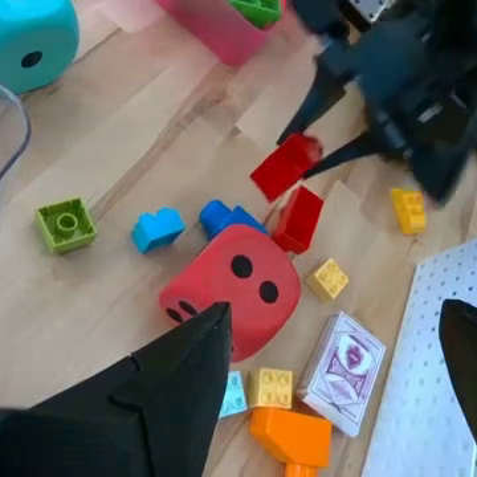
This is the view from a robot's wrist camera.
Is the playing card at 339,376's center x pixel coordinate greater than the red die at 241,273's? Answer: Yes
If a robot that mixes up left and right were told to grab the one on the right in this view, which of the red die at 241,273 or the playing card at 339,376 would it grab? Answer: The red die
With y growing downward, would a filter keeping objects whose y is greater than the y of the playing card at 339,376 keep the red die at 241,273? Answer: No
